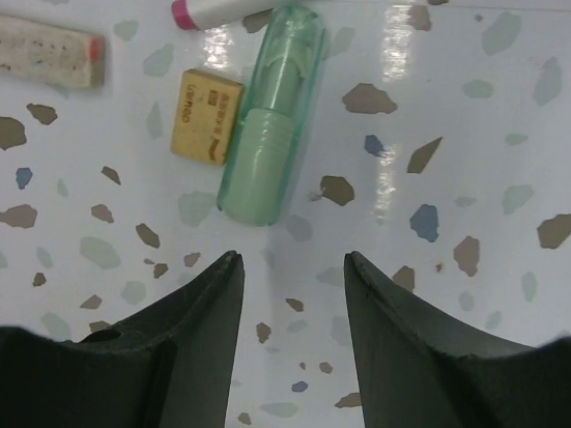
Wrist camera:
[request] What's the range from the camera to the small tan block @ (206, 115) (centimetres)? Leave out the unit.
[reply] 15.5
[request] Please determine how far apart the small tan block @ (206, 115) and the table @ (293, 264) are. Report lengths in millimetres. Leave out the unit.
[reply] 80
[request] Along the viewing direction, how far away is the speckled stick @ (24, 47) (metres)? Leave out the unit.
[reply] 0.149
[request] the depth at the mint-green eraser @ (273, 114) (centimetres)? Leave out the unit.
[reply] 15.2
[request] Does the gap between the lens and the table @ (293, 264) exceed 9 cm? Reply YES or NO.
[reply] YES
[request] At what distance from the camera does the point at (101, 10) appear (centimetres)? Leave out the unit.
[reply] 15.3
